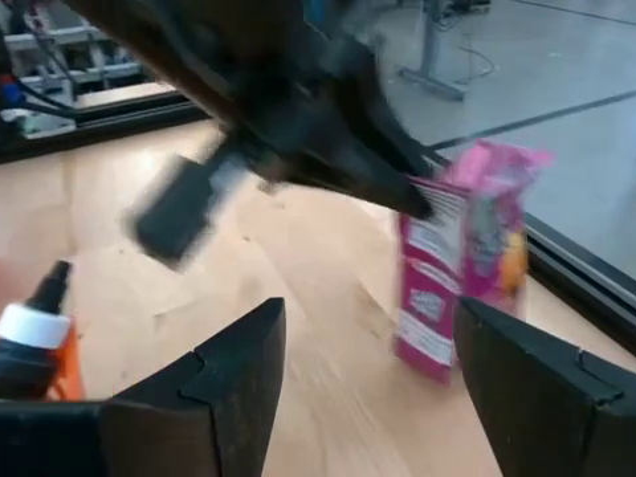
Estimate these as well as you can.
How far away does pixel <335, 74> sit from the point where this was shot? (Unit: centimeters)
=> ~17.5 cm.
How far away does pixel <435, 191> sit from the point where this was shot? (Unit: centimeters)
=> ~19.3 cm.
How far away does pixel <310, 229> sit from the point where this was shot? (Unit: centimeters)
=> ~36.7 cm.
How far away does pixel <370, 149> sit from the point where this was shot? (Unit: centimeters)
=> ~19.9 cm.
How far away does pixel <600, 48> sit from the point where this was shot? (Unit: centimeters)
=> ~345.0 cm.
